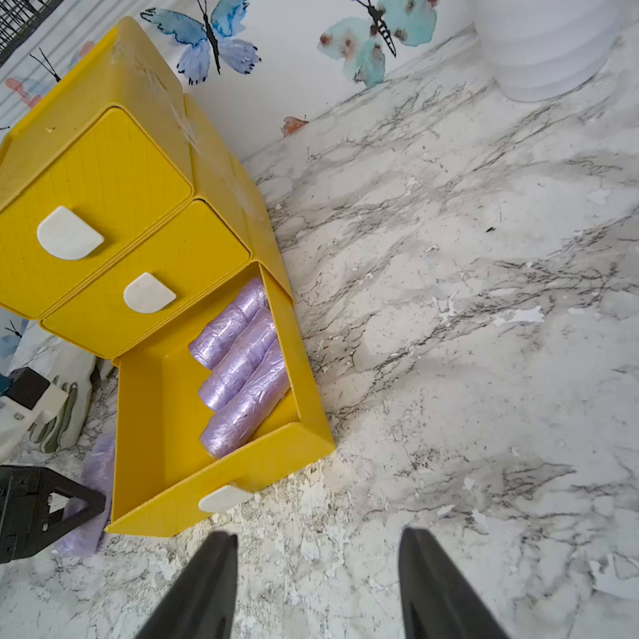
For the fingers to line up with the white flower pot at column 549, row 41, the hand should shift 8 inches right.
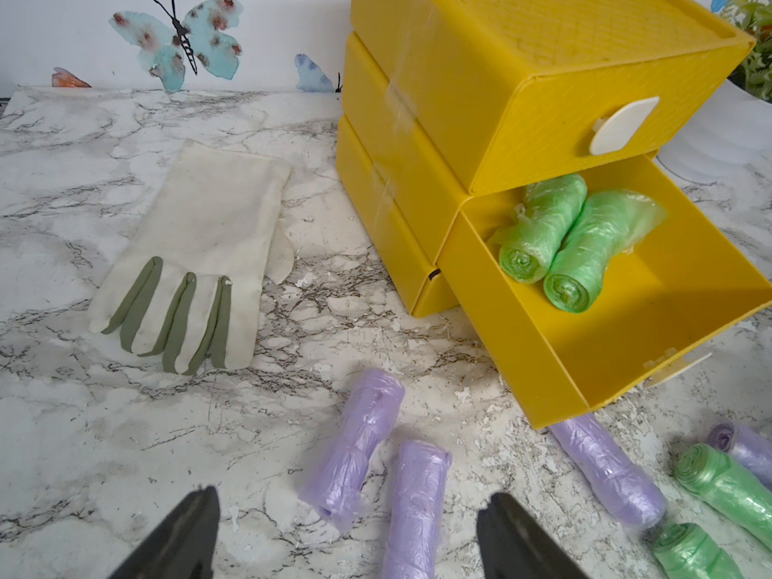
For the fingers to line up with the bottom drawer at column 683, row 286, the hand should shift 11 inches right.
